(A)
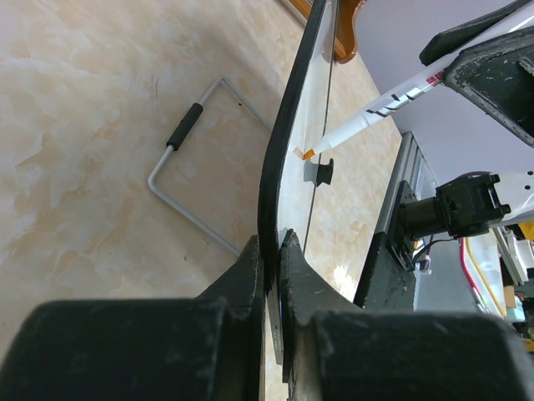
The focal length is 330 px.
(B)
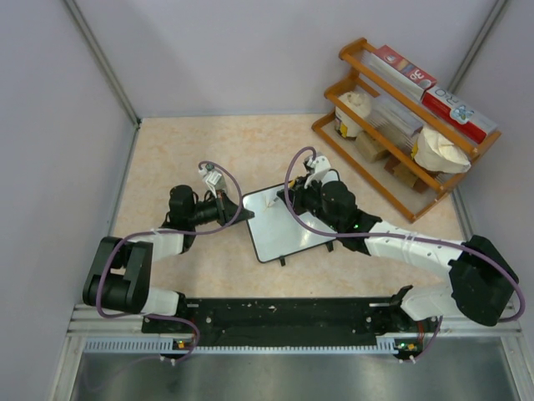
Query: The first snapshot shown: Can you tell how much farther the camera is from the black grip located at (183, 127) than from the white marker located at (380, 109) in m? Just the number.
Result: 0.113
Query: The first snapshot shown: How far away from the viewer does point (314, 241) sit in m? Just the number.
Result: 0.368
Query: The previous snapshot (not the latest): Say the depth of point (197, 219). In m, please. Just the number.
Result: 0.257
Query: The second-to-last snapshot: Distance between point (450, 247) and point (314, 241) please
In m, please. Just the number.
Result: 0.562
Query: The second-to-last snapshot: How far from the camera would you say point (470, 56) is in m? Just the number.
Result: 0.138
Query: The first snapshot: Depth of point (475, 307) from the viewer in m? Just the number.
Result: 0.781
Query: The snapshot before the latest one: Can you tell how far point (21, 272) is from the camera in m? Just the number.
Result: 0.166
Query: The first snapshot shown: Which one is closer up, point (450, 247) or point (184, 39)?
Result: point (184, 39)
